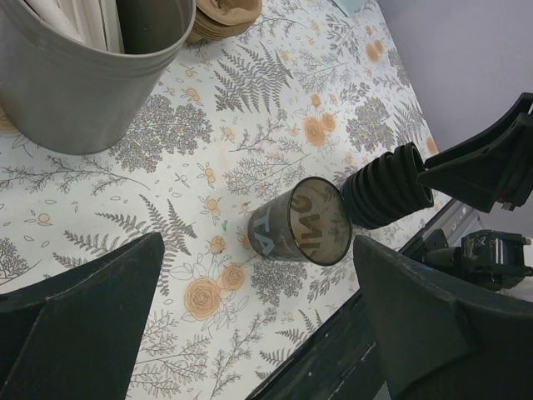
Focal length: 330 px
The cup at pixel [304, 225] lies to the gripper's right.
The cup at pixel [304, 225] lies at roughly 0.355 m from the camera.
